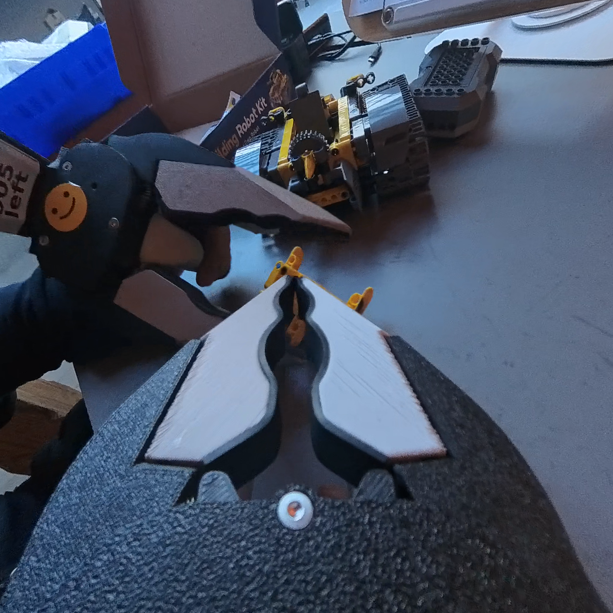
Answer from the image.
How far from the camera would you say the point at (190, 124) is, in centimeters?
58.3 cm
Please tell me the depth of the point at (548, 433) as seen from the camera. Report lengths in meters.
0.134 m
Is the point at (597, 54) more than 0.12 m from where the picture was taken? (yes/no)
yes
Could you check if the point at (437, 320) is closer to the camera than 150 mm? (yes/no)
no
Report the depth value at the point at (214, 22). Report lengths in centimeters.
46.0 cm
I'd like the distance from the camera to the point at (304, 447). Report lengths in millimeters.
168 mm
